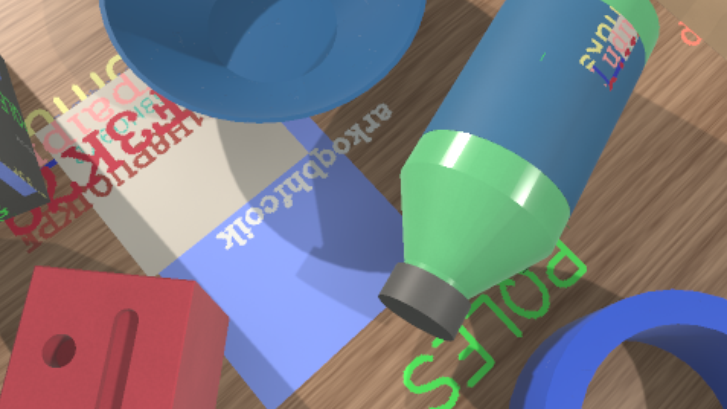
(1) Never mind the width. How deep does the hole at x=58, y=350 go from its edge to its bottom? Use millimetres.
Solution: 11 millimetres
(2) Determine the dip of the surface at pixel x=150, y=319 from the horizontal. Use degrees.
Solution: 0°
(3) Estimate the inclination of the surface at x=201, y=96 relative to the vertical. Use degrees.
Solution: 39°
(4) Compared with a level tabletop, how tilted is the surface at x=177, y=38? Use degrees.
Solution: 46°
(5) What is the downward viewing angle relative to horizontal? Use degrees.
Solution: 73°
